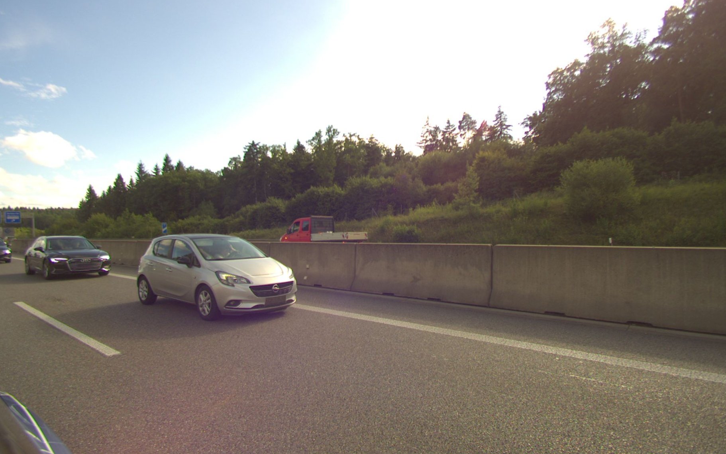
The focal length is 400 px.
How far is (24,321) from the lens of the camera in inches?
268

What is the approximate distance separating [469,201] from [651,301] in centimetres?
2763

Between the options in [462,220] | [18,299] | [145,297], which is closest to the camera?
[145,297]

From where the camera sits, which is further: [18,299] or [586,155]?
[586,155]

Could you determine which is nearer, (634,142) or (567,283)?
(567,283)

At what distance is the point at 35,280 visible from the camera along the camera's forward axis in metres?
13.4

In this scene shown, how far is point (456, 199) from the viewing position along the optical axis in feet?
129

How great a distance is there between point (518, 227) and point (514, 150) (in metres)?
37.1

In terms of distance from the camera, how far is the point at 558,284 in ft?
22.8

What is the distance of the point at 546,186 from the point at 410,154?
42.7 meters

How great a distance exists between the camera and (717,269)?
18.6 ft

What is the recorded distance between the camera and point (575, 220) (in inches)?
1087

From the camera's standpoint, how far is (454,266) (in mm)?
8185

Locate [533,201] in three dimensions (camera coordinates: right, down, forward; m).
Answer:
(13.03, -1.87, 30.76)

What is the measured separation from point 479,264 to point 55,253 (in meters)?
13.9

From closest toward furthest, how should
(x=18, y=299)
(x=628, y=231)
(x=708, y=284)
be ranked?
(x=708, y=284)
(x=18, y=299)
(x=628, y=231)

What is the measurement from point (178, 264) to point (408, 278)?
4.72 m

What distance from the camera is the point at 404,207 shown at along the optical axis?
47.8 m

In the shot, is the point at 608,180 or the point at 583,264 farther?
the point at 608,180

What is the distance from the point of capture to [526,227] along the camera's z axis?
94.7 ft

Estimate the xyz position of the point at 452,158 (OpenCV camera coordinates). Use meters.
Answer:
(14.28, -10.77, 64.31)

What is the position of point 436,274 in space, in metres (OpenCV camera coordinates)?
(1.54, 0.97, 8.47)

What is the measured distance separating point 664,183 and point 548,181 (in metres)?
8.72
